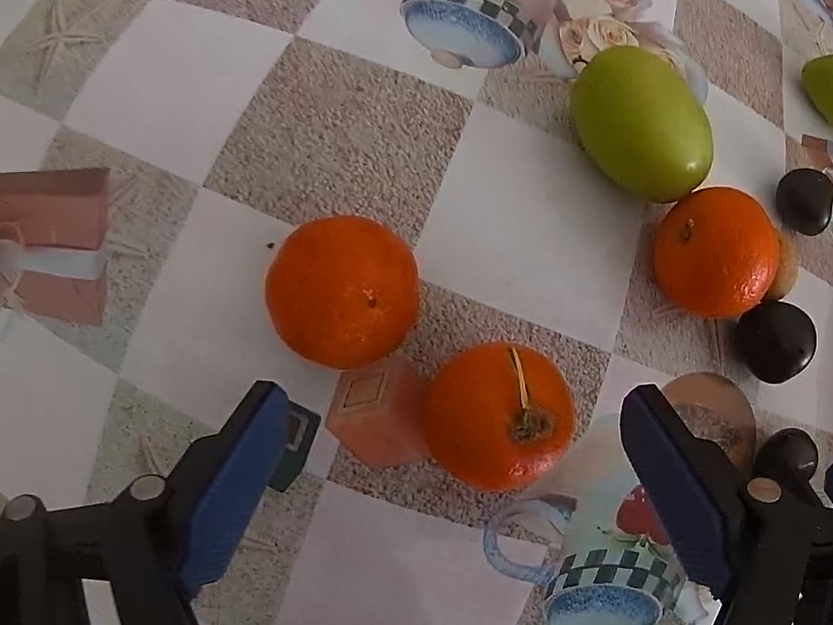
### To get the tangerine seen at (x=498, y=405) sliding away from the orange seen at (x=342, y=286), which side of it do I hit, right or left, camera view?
Left

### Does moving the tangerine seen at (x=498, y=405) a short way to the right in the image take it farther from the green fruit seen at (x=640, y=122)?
No

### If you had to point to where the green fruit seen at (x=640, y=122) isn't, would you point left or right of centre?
Left

